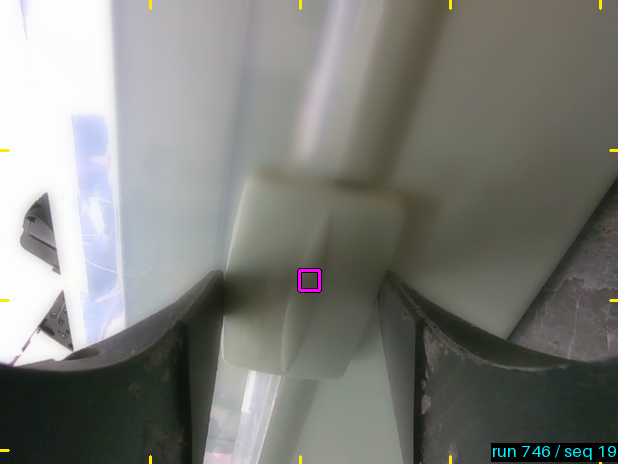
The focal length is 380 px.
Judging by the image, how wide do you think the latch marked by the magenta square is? roughly 5.3 cm
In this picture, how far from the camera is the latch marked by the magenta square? roughly 12.9 cm
